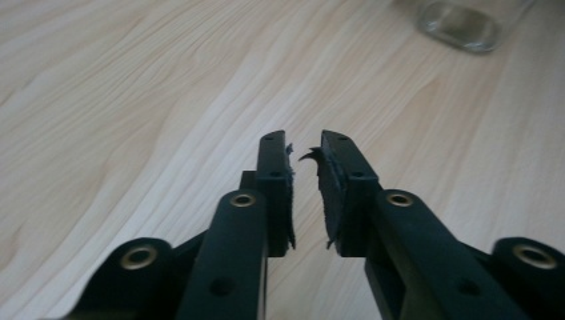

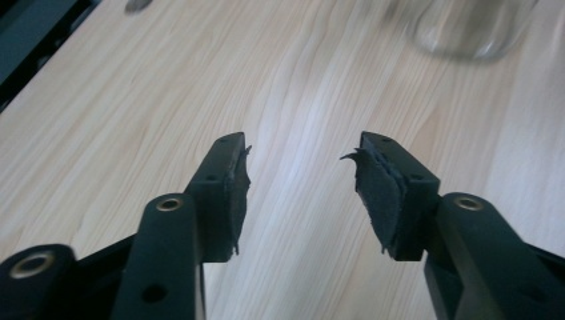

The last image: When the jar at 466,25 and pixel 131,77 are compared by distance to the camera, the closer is the jar at 466,25.
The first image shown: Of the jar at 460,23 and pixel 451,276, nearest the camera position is pixel 451,276.
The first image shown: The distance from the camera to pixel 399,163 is 18 cm.
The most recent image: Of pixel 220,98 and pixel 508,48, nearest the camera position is pixel 508,48.
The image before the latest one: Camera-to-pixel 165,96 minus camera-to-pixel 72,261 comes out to 6 cm.
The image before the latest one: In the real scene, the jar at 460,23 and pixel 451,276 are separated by 27 cm, point to point.
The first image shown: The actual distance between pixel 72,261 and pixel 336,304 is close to 13 cm.
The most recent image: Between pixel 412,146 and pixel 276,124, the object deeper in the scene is pixel 276,124.
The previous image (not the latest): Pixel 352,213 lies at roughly 8 cm from the camera.
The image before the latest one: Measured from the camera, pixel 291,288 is 14 cm away.
